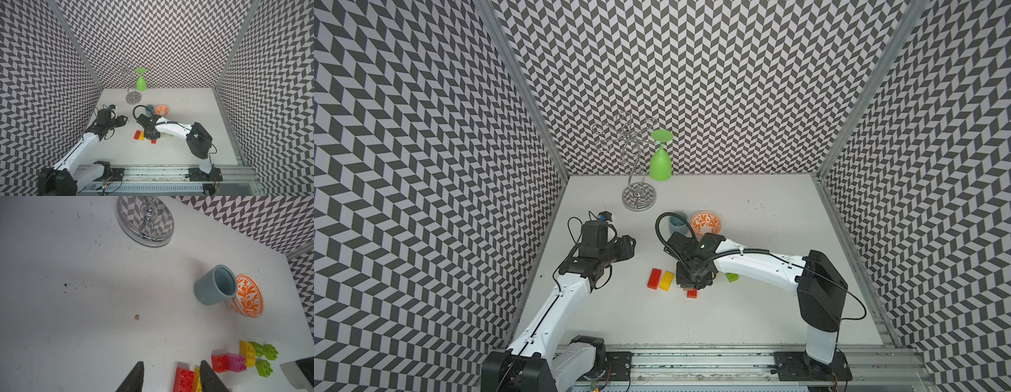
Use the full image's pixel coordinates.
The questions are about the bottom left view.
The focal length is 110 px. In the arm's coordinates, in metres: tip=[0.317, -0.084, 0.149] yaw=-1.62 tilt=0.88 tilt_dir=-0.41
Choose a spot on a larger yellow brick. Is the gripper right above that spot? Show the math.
Larger yellow brick: pixel (247, 353)
Going straight down, the gripper lands at: (139, 352)
Offset right in the image ~ 0.285 m
Offset up in the image ~ -0.009 m
Image right, in the arm's axes = (cos(yaw), sin(yaw)) = (cos(-1.62), sin(-1.62)) = (-0.049, -0.999)
Image up, in the arm's axes = (-sin(yaw), cos(yaw)) = (0.999, -0.049)
Move = offset right * image right + offset up * image up = 0.285 * (-0.049, -0.999) + (-0.009) * (0.999, -0.049) = (-0.023, -0.284) m
Goal = tip + move = (0.317, -0.084) + (-0.023, -0.284) = (0.294, -0.368) m
Distance to move = sqrt((-0.023)**2 + (-0.284)**2) = 0.285 m
Lined up (within 0.02 m)? 0.285 >= 0.02, so no
